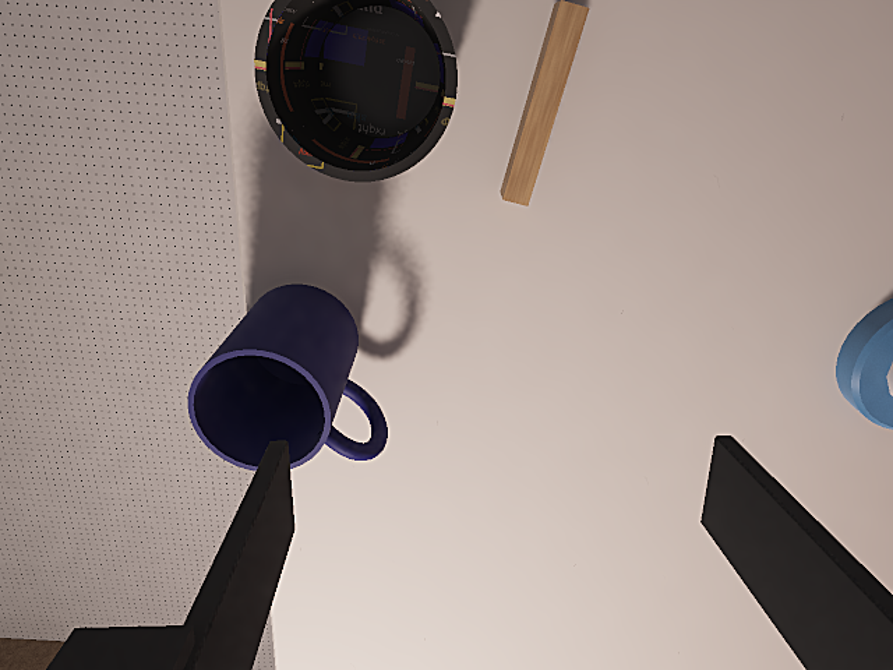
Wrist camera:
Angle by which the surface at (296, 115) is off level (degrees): 88
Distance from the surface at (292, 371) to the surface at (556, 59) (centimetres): 24.1
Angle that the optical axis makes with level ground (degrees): 66
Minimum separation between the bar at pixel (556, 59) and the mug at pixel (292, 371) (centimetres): 11.8
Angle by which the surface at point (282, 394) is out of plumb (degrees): 0
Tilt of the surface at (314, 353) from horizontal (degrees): 90
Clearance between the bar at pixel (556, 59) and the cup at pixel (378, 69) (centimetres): 4.0
